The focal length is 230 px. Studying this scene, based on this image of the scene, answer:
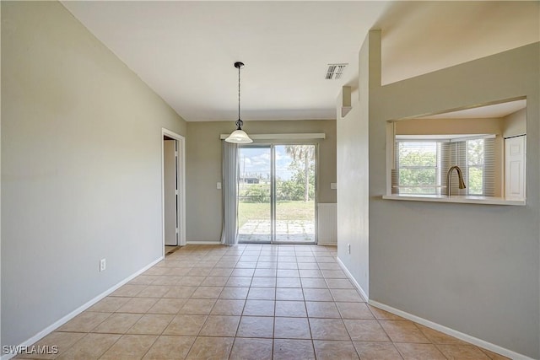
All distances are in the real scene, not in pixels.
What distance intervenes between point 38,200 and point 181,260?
228 centimetres

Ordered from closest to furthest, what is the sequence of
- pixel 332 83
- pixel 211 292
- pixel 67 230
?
pixel 67 230, pixel 211 292, pixel 332 83

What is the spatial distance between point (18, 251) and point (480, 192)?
6.67m

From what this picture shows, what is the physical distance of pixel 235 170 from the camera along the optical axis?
4.62 m

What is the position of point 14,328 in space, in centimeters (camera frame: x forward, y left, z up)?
(170, 187, -109)

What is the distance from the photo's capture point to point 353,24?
226 cm

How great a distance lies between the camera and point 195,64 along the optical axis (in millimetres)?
2943

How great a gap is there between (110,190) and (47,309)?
122 centimetres

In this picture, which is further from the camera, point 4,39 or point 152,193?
point 152,193

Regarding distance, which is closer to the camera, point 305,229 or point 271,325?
point 271,325

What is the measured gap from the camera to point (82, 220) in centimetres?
230

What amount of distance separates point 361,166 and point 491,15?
173cm

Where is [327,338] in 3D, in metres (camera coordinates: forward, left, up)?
(1.88, -0.47, -1.29)

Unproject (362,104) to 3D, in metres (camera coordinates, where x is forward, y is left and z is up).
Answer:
(2.55, -1.01, 0.83)

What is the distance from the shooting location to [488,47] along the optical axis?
101 inches

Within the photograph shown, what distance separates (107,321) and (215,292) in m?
1.02

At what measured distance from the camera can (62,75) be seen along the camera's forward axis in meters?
2.10

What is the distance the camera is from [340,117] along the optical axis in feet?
11.8

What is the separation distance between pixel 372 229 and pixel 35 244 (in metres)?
2.94

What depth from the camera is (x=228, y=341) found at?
184 centimetres

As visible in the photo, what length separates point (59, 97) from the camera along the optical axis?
206 cm

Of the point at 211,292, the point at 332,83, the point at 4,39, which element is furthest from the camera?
the point at 332,83

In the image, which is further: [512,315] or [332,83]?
[332,83]
